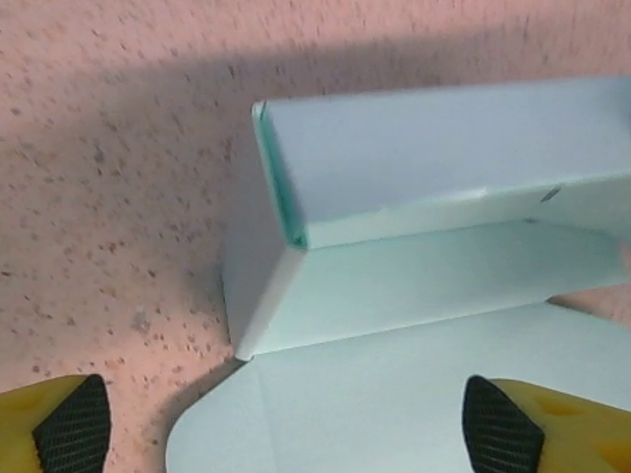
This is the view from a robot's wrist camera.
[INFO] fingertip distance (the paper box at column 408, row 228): 17 cm
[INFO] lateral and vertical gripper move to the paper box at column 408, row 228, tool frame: right: 5 cm, then down: 5 cm
